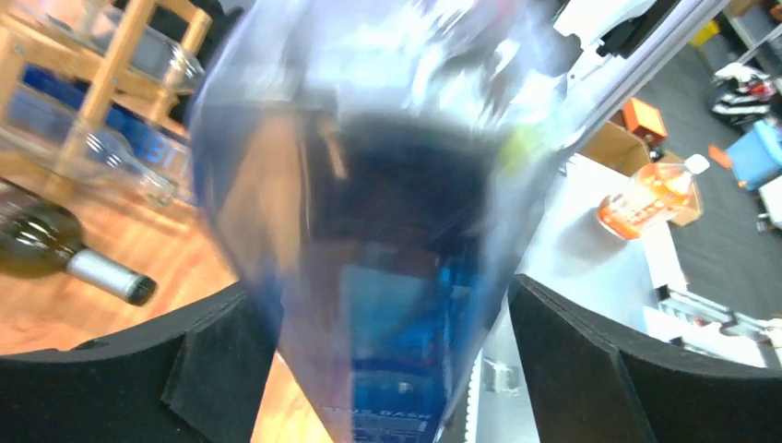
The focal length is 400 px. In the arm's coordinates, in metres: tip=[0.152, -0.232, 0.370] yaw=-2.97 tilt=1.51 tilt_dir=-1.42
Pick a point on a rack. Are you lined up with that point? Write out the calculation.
Rack: pixel (120, 55)
Going straight down, the gripper lands at: (292, 429)
Error right in the picture ≈ -0.242 m
Error up in the picture ≈ 0.292 m
Picture right, in the arm's axes = (cos(yaw), sin(yaw)) = (cos(-2.97), sin(-2.97)) = (-0.985, -0.171)
Picture up, in the arm's axes = (-sin(yaw), cos(yaw)) = (0.171, -0.985)
Move = error right × picture right + error up × picture up = -0.242 × (-0.985, -0.171) + 0.292 × (0.171, -0.985) = (0.288, -0.246) m
New position = tip + move = (0.152, -0.232) + (0.288, -0.246) = (0.440, -0.478) m
Length of the move = √(0.288² + (-0.246)²) = 0.379 m
Lined up (within 0.02 m)? 0.379 ≥ 0.02, so no
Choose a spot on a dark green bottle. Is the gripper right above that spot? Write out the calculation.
Dark green bottle: pixel (55, 249)
Going straight down, the gripper lands at: (292, 429)
Error right in the picture ≈ -0.243 m
Error up in the picture ≈ 0.114 m
Picture right, in the arm's axes = (cos(yaw), sin(yaw)) = (cos(-2.97), sin(-2.97)) = (-0.985, -0.171)
Picture up, in the arm's axes = (-sin(yaw), cos(yaw)) = (0.171, -0.985)
Move = error right × picture right + error up × picture up = -0.243 × (-0.985, -0.171) + 0.114 × (0.171, -0.985) = (0.259, -0.071) m
New position = tip + move = (0.152, -0.232) + (0.259, -0.071) = (0.411, -0.303) m
Length of the move = √(0.259² + (-0.071)²) = 0.269 m
Lined up (within 0.02 m)? 0.269 ≥ 0.02, so no
